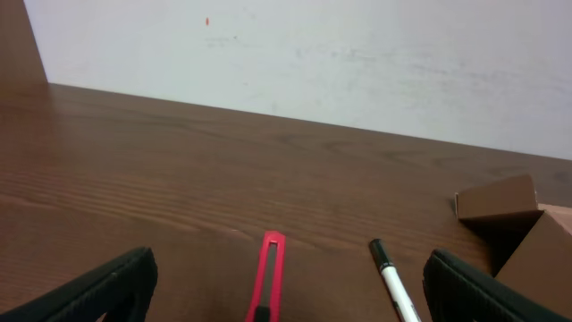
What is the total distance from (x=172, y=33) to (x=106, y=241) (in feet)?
1.408

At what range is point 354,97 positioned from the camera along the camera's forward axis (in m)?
0.595

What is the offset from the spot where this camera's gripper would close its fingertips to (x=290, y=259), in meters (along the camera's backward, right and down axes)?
(-0.212, 0.003, 0.070)

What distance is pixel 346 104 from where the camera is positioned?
60.3cm

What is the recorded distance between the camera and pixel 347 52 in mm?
553

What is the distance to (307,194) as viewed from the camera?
40.8cm

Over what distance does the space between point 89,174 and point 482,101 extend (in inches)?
27.29

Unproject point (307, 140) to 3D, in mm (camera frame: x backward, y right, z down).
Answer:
(-547, 36, -38)

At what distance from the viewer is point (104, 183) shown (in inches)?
14.79

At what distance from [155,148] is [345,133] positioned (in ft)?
1.172

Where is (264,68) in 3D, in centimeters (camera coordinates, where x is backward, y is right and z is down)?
(-58.3, -4.8, -18.6)

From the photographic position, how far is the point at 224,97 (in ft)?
2.040

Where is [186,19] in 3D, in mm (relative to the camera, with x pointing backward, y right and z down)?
(-551, -194, -271)

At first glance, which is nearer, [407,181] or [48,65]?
[407,181]

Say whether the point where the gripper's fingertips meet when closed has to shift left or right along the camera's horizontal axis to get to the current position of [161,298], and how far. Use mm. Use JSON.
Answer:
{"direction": "left", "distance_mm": 110}

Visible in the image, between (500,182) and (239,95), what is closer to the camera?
(500,182)

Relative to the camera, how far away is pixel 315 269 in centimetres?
29.9

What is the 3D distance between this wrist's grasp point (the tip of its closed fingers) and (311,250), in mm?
235

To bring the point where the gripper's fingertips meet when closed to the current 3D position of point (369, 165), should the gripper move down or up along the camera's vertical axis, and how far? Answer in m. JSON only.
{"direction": "up", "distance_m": 0.027}

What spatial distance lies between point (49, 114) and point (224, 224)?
431mm

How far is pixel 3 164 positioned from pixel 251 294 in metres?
0.387

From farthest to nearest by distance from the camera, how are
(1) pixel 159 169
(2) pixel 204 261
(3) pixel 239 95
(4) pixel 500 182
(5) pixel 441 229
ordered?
(3) pixel 239 95, (1) pixel 159 169, (5) pixel 441 229, (4) pixel 500 182, (2) pixel 204 261

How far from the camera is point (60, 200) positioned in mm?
339

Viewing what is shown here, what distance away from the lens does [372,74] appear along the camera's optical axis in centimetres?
56.9

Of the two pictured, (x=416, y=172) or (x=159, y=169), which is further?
(x=416, y=172)

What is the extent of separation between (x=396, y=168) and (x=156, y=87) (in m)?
0.516

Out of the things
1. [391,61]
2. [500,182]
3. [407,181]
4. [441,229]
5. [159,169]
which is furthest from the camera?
[391,61]
